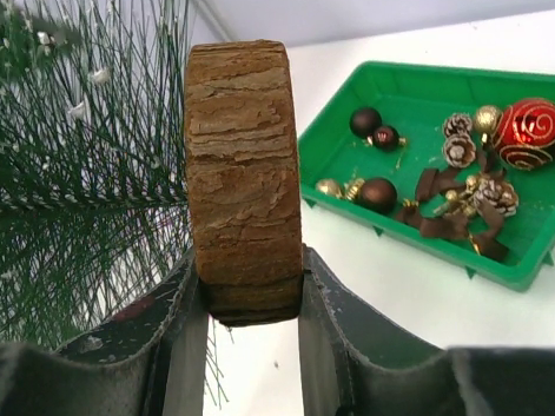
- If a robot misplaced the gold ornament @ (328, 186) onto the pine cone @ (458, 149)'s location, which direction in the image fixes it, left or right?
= left
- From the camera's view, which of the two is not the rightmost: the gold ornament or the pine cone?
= the gold ornament
